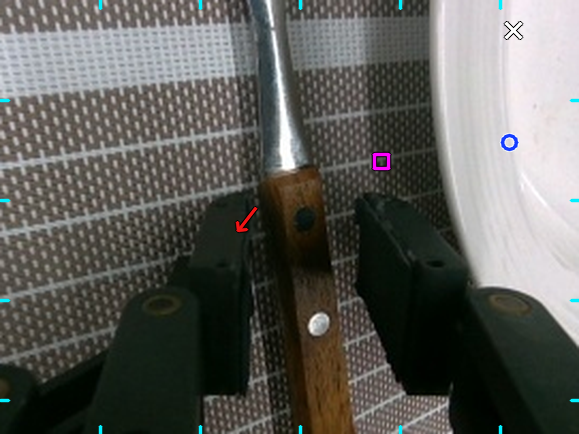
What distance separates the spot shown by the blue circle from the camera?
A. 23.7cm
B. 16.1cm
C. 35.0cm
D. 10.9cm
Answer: D
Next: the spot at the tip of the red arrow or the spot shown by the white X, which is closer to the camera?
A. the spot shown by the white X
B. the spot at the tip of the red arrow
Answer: B
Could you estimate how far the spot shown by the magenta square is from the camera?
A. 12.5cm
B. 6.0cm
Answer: A
